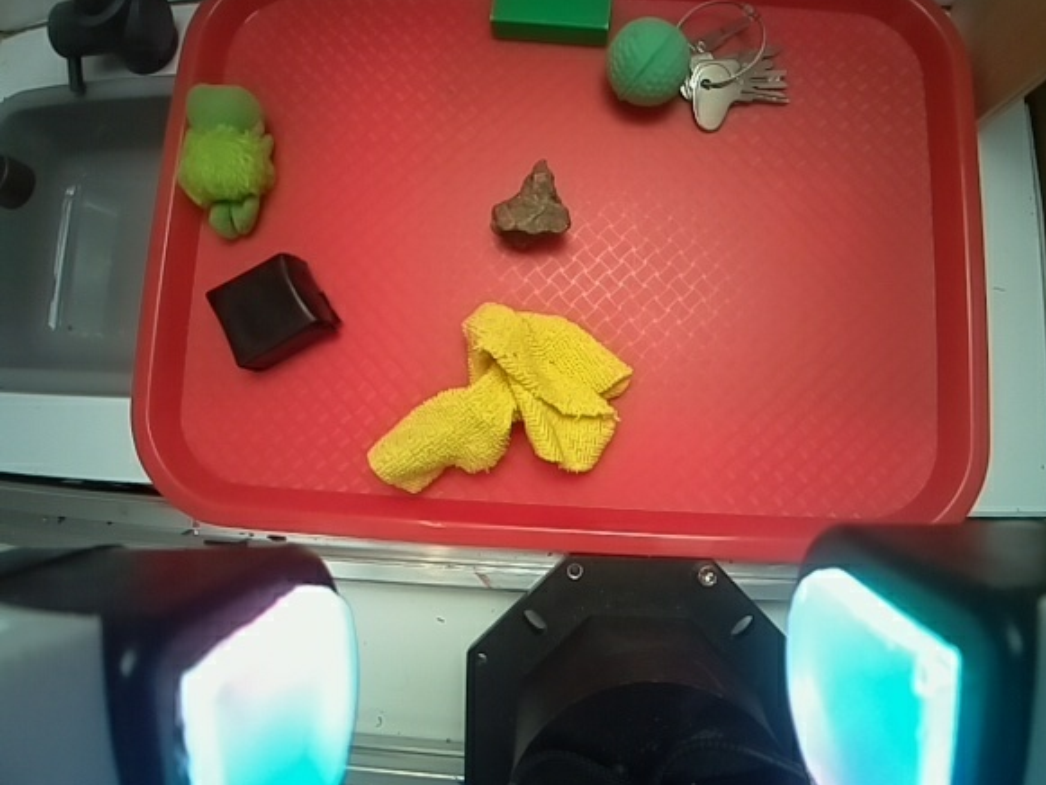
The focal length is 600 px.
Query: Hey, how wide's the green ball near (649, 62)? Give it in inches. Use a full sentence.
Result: A grasp on the green ball near (649, 62) requires a jaw opening of about 1.6 inches.
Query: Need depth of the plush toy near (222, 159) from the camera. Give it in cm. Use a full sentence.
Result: The camera sees the plush toy near (222, 159) at a depth of 27.9 centimetres.
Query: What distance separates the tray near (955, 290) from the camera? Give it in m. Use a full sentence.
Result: The distance from the camera to the tray near (955, 290) is 0.281 metres.
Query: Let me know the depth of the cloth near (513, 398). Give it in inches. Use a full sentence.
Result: From where the picture was taken, the cloth near (513, 398) is about 10.2 inches away.
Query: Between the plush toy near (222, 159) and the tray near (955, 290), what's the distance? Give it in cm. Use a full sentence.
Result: A string stretched from the plush toy near (222, 159) to the tray near (955, 290) would measure 36.3 centimetres.
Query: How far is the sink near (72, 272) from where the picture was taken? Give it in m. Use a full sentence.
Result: In this image, the depth of the sink near (72, 272) is roughly 0.307 metres.
